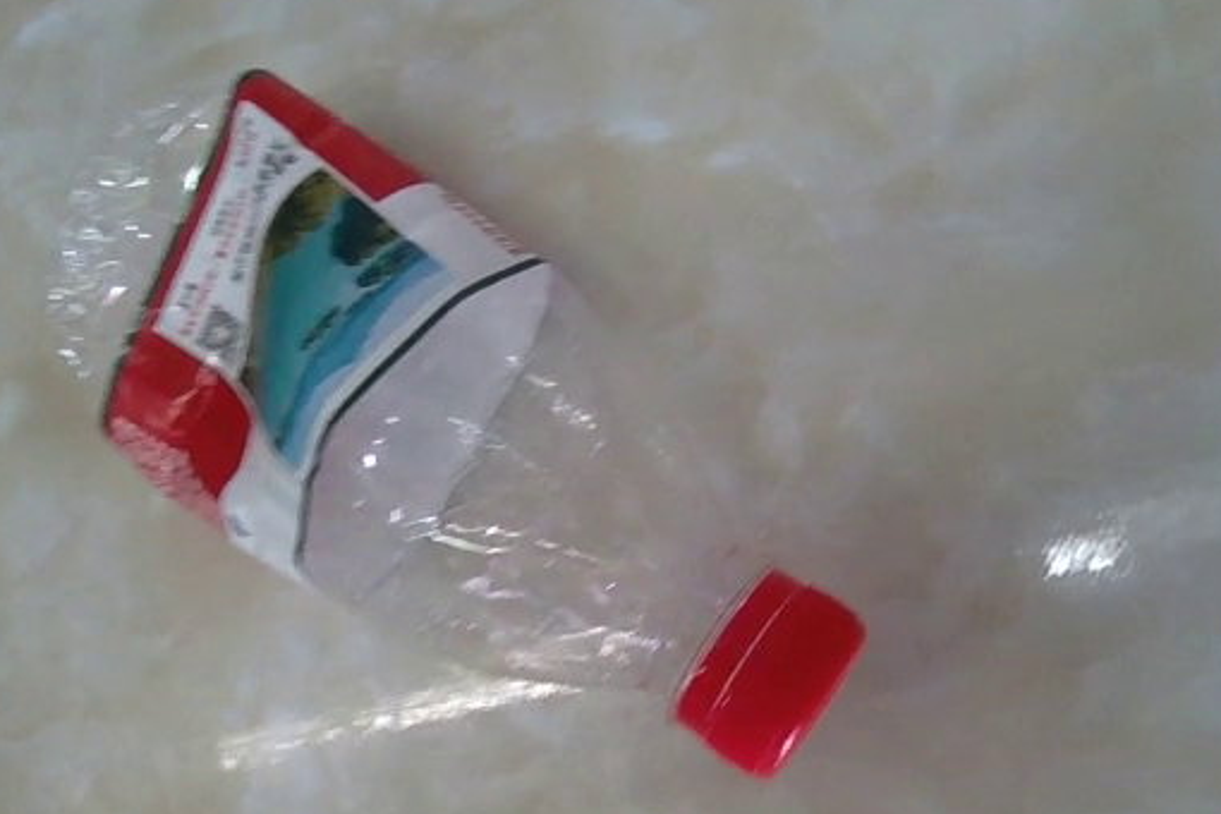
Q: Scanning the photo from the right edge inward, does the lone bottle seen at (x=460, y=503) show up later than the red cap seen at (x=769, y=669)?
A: yes
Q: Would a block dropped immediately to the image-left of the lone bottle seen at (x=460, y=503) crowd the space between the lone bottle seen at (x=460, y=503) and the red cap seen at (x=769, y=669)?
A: no
